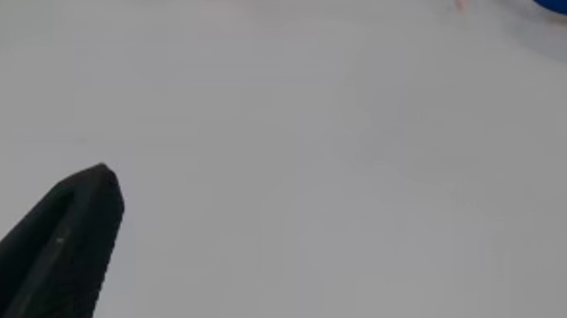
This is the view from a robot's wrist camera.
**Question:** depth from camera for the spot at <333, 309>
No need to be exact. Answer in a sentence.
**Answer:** I'd say 0.27 m.

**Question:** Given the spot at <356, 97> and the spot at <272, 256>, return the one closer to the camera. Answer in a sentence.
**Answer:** The spot at <272, 256> is closer to the camera.

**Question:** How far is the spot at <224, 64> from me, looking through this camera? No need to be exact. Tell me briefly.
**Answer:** Maybe 0.42 m.

